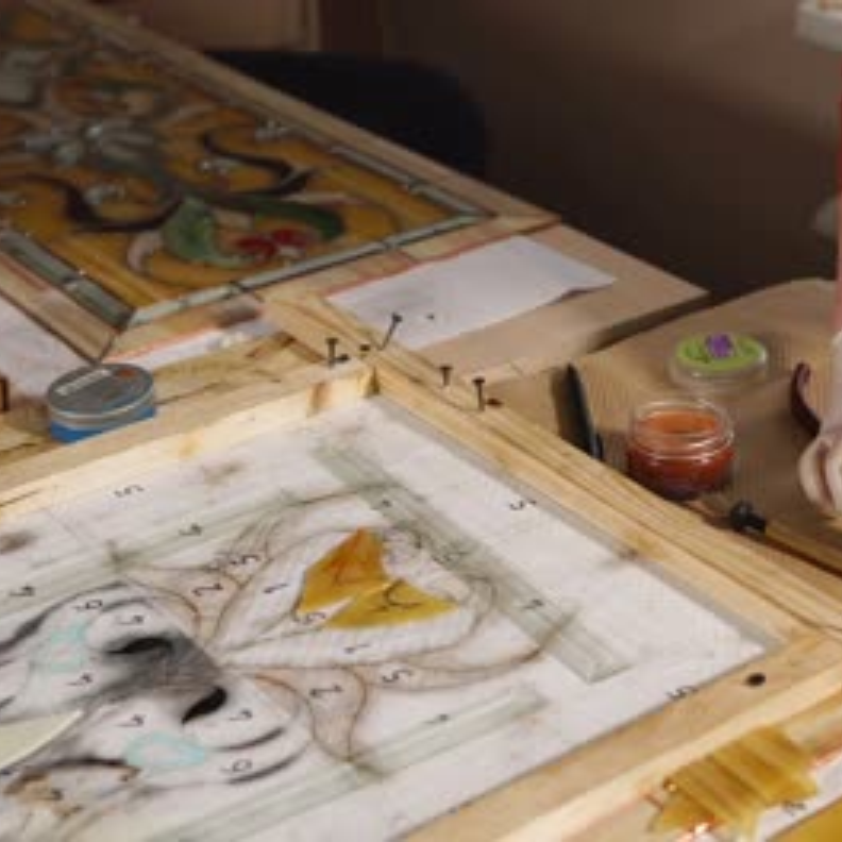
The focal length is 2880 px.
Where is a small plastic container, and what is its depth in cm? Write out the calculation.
Pixel: (97, 400)
Opposite edges: (49, 416), (151, 384)
Size in pixels = √((151 - 49)² + (416 - 384)²) = 107 px
Real size ≈ 7.3 cm
Depth = focal length · real size / size in pixels = 2880 · 7.3 / 107 = 196.5 cm
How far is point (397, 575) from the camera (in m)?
1.745
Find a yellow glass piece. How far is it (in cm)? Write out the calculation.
Pixel: (390, 607)
Opposite edges: (326, 623), (448, 601)
Size in pixels = √((448 - 326)² + (623 - 601)²) = 124 px
Real size ≈ 7.3 cm
Depth = focal length · real size / size in pixels = 2880 · 7.3 / 124 = 169.5 cm
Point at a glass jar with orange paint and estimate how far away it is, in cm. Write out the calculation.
Pixel: (680, 448)
Opposite edges: (626, 438), (735, 457)
Size in pixels = √((735 - 626)² + (457 - 438)²) = 111 px
Real size ≈ 7.4 cm
Depth = focal length · real size / size in pixels = 2880 · 7.4 / 111 = 192.0 cm
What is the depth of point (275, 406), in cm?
190.7
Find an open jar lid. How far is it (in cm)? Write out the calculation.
Pixel: (719, 361)
Opposite edges: (668, 365), (767, 358)
Size in pixels = √((767 - 668)² + (365 - 358)²) = 99 px
Real size ≈ 7.2 cm
Depth = focal length · real size / size in pixels = 2880 · 7.2 / 99 = 209.5 cm
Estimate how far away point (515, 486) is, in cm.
182.6
